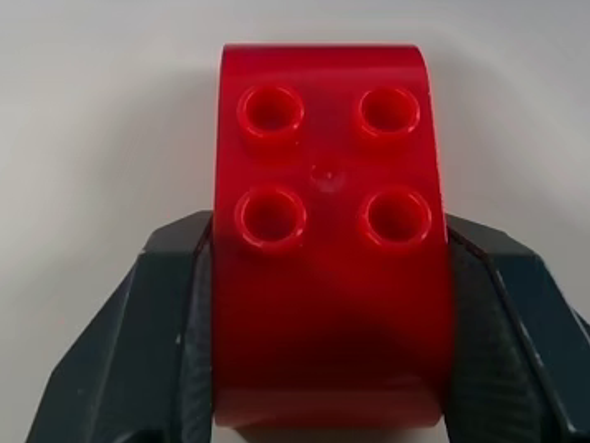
When you look at this picture and think about how far things are from the camera, which would you say is nearer, the spot at 357,260 or the spot at 428,63? Answer: the spot at 357,260
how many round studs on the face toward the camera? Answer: four
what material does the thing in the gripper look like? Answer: It looks like shiny molded plastic.
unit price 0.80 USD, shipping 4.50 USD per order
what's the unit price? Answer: 0.80 USD
Give me the range from the camera to the red block at 326,228. Answer: 86 millimeters
How far is the spot at 357,260 located from the red block at 326,228? Answer: 6 millimeters
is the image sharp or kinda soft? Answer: It's a bit soft, with blurry shadows and edges.
